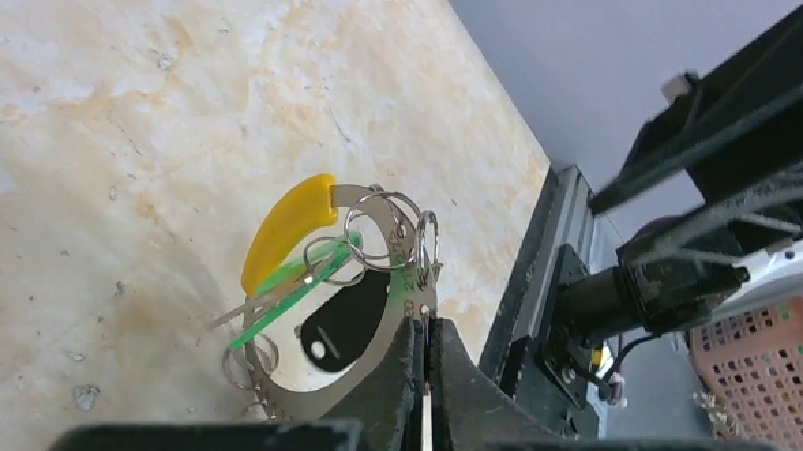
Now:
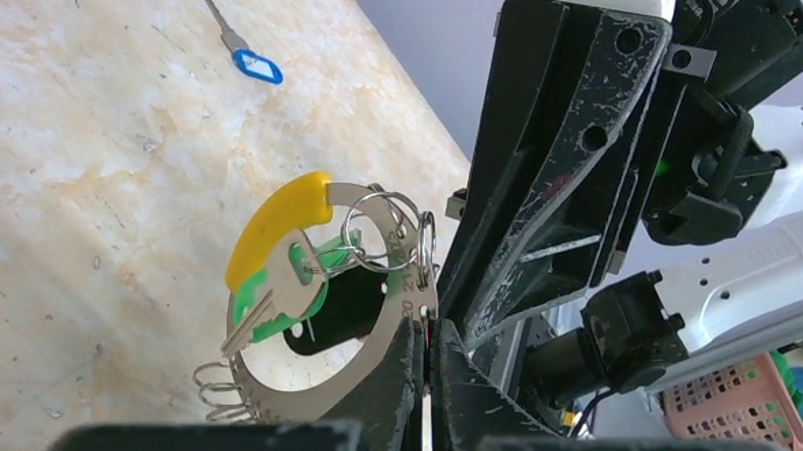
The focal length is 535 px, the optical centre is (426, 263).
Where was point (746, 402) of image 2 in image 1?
[777, 344]
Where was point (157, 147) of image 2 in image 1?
[172, 64]
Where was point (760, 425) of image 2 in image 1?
[789, 367]
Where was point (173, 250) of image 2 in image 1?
[194, 179]
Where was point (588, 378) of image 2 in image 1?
[623, 319]
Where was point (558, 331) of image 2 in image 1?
[590, 269]
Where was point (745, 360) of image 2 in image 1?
[780, 301]
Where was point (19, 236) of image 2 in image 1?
[27, 163]
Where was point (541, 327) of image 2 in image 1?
[574, 264]
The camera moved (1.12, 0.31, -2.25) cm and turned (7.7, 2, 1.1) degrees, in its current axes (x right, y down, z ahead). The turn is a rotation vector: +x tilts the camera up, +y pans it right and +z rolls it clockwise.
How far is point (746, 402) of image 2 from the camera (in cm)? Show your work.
Match in image 1: (777, 344)
Lens distortion: small
Corrected for the turn = (777, 344) rotated by (-7.7, -2, -1.1) degrees = (763, 410)
Disparity in x = 763 - 746 = 17 px
Pixels from centre = 763 - 426 = 337 px
Depth = (focal length · move right - pixels from centre · move ahead) / disparity = (535 · 1.12 - 337 · (-2.25)) / 17 = (599.2 - (-758.25)) / 17 = 1357.45 / 17 = 79.9 cm
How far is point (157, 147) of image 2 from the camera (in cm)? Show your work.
Match in image 1: (172, 64)
Lens distortion: small
Corrected for the turn = (172, 64) rotated by (-7.7, -2, -1.1) degrees = (156, 145)
Disparity in y = 145 - 147 = -2 px, too small to triangulate
Depth by eye ≈ 30.1 cm
